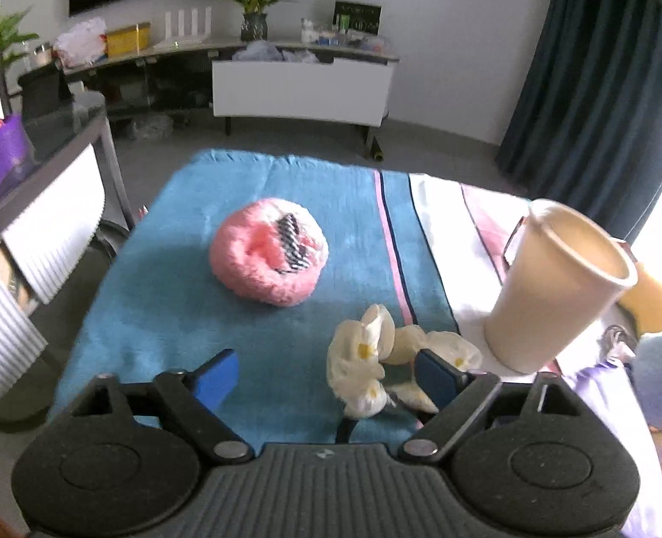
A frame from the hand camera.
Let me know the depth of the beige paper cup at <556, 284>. 5.9 in
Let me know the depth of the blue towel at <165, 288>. 8.6 in
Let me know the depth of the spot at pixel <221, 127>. 52.3 in
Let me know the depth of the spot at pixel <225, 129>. 50.5 in
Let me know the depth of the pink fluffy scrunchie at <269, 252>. 7.0 in
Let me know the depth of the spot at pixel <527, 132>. 48.0 in
